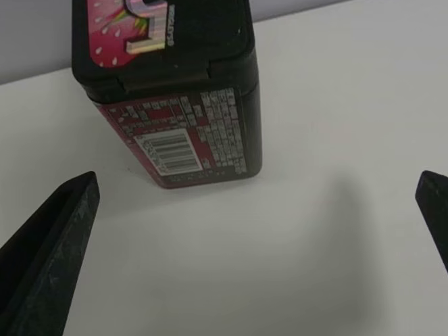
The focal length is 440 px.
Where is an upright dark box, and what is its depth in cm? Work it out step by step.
Position in the image: (168, 71)
Edge pixels: (71, 71), (257, 63)
Size in pixels = √((257 - 71)² + (71 - 63)²) = 186 px
Physical size ≈ 4.2 cm
Distance = focal length × physical size / size in pixels = 440 × 4.2 / 186 = 9.9 cm
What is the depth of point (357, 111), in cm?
18.2
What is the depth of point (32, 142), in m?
0.192
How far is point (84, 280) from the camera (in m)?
0.174
